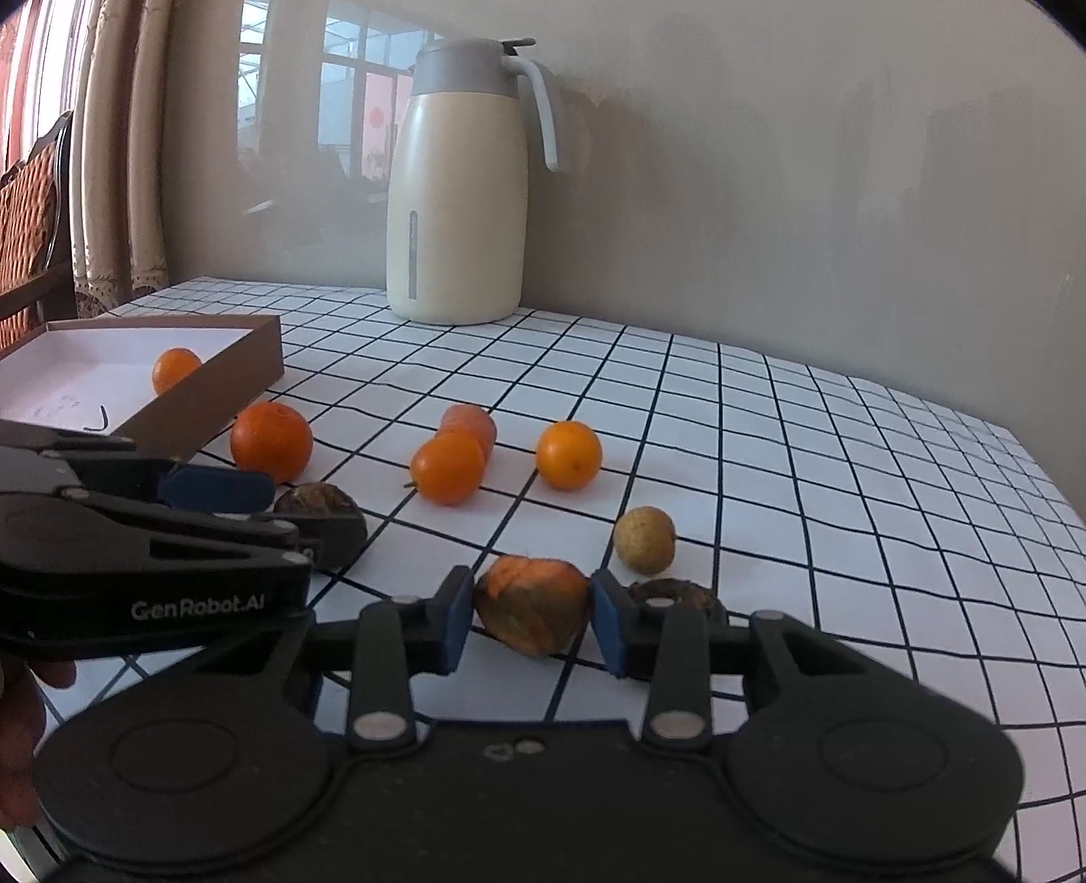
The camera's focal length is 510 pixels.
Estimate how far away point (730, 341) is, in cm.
48.7
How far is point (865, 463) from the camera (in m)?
0.30
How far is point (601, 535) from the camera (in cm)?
22.4
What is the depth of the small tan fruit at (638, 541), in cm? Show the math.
True size ≈ 2.4 cm
Endpoints: (613, 541), (675, 541)
Size in pixels = 675 - 613 = 62 px
Depth = focal length × true size / size in pixels = 510 × 2.4 / 62 = 19.7 cm
